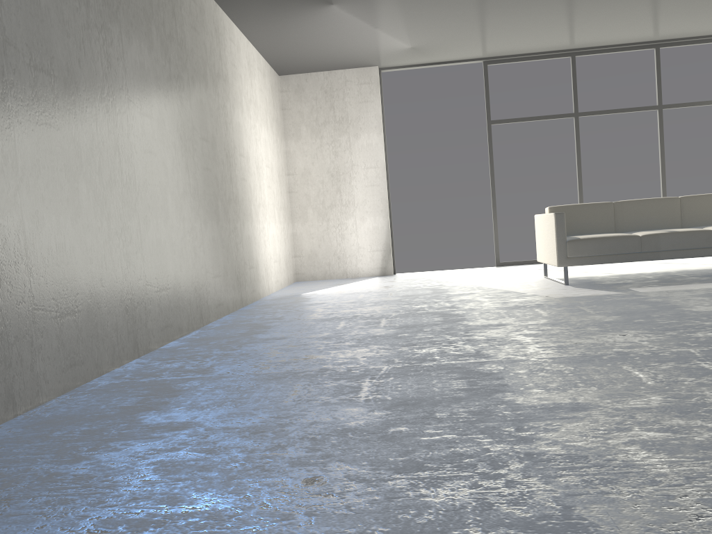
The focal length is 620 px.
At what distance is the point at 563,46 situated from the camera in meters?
7.09

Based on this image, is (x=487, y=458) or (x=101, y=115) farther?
(x=101, y=115)

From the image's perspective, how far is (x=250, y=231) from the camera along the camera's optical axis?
18.3 ft

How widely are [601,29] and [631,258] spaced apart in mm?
2972

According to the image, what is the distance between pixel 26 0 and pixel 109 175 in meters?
0.84

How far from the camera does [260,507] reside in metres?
1.30

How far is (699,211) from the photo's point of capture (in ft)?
17.8

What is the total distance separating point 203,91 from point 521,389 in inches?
135

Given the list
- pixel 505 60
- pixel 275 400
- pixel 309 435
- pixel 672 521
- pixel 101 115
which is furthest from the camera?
pixel 505 60

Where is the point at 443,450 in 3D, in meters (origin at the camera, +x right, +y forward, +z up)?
(0.22, 1.54, -0.46)

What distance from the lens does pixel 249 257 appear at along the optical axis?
5.47 meters

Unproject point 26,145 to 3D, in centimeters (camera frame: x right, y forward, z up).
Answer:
(-126, 235, 46)

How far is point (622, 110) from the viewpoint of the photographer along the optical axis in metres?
7.28

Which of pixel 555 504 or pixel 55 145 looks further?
pixel 55 145

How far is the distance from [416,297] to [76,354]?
2843mm

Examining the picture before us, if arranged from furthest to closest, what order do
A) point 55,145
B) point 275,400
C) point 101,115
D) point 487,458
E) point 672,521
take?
point 101,115
point 55,145
point 275,400
point 487,458
point 672,521

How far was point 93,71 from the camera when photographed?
291 cm

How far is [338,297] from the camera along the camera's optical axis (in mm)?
5401

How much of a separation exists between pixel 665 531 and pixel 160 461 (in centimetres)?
119

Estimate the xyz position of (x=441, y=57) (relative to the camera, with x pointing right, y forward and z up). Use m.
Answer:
(1.00, 7.16, 2.43)

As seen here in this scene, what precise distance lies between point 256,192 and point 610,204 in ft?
10.7

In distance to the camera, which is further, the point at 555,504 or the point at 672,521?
the point at 555,504

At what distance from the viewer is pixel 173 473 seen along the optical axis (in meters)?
1.53
